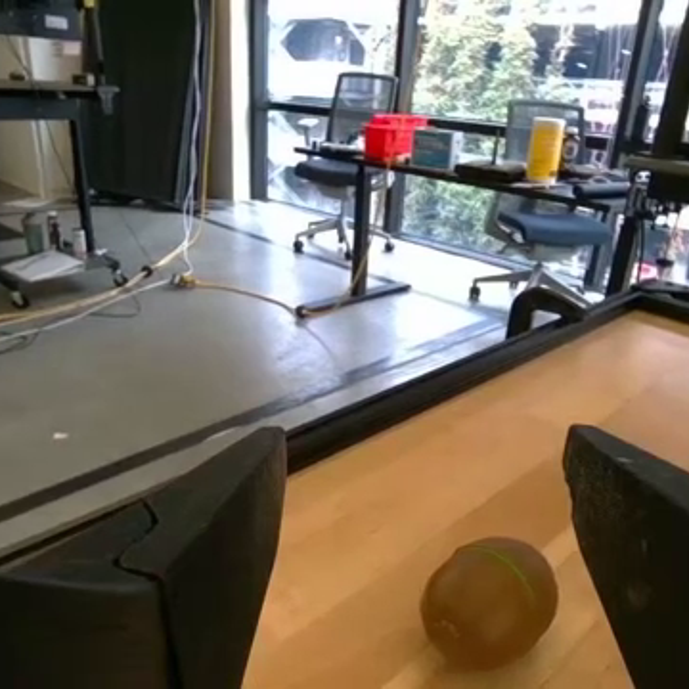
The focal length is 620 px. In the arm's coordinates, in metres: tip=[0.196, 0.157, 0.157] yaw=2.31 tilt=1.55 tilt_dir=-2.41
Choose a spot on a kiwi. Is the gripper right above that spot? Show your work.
Kiwi: at (490, 598)
Spot straight below the gripper: below the picture
Offset right in the picture ~ 0.052 m
Offset up in the picture ~ 0.110 m
Picture right, in the arm's axes = (cos(yaw), sin(yaw)) = (cos(2.31), sin(2.31)) = (-0.674, 0.739)
Picture up, in the arm's axes = (-sin(yaw), cos(yaw)) = (-0.739, -0.674)
Move = offset right * picture right + offset up * picture up = 0.052 * (-0.674, 0.739) + 0.110 * (-0.739, -0.674) = (-0.116, -0.036) m
Target = tip + move = (0.196, 0.157) + (-0.116, -0.036) = (0.080, 0.121) m
Length of the move = sqrt((-0.116)**2 + (-0.036)**2) = 0.121 m
Lined up (within 0.02 m)? 0.121 >= 0.02, so no
